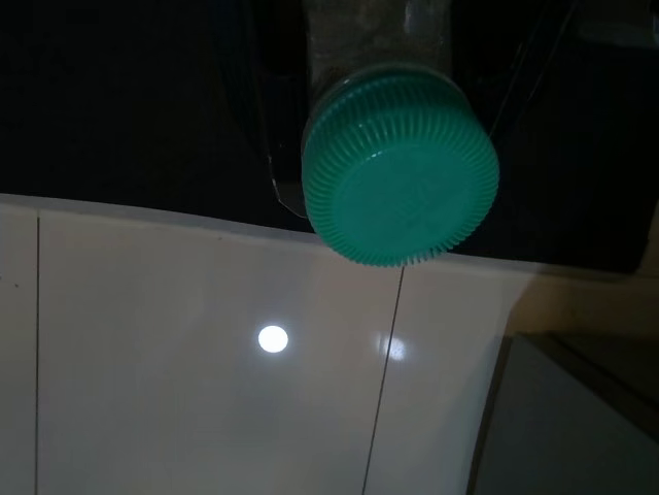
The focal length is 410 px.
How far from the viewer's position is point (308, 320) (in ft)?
2.191

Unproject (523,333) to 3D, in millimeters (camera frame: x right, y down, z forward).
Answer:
(316, 128, 667)

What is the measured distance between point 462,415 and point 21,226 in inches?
30.67

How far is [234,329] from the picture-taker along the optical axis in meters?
0.660

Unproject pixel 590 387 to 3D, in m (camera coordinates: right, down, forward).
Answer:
(0.312, 0.158, 0.487)

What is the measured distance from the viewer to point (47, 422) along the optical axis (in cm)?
66.4

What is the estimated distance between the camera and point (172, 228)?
24.18 inches

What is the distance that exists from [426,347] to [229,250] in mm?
365

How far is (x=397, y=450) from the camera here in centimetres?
73.6

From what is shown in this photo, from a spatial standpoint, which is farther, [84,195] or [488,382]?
[488,382]

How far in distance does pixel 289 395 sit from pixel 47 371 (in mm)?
389

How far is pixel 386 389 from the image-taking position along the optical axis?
2.322 ft

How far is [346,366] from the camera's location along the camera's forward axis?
69.2cm

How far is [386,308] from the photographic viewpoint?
2.212ft

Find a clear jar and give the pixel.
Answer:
(376, 31)

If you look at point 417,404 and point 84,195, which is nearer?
point 84,195

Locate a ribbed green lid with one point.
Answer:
[401,166]
